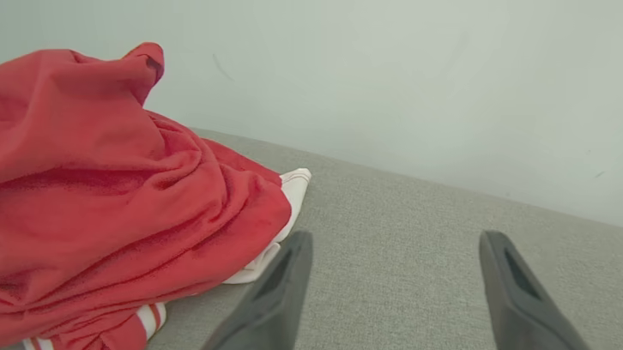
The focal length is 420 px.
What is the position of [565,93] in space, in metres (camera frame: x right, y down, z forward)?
(0.334, -0.111, 0.507)

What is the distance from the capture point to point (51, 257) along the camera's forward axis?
200mm

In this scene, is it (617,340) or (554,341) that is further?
(617,340)

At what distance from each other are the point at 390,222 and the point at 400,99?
0.832 feet

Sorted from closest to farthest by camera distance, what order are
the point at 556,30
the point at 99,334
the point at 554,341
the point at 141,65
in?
the point at 554,341 < the point at 99,334 < the point at 141,65 < the point at 556,30

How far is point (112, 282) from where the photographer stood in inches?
8.59

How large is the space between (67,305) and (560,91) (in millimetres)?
558

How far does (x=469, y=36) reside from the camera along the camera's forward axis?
0.51m

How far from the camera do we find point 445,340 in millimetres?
254

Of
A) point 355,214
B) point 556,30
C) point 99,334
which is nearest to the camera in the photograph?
point 99,334

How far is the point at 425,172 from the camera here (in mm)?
606

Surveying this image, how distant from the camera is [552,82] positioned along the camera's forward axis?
505 millimetres

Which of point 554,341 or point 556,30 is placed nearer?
point 554,341

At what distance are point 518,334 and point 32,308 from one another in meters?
0.22

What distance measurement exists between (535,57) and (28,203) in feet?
1.73

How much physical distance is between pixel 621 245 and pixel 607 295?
0.378 feet

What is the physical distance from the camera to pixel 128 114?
0.26 metres

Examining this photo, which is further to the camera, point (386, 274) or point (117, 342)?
point (386, 274)

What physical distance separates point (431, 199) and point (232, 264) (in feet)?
0.76

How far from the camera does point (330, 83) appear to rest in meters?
0.57

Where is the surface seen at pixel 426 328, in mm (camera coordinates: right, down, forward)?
(74, 102, 262)

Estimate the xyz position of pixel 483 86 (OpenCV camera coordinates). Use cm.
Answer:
(22.5, -11.9, 52.8)

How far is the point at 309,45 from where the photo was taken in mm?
558
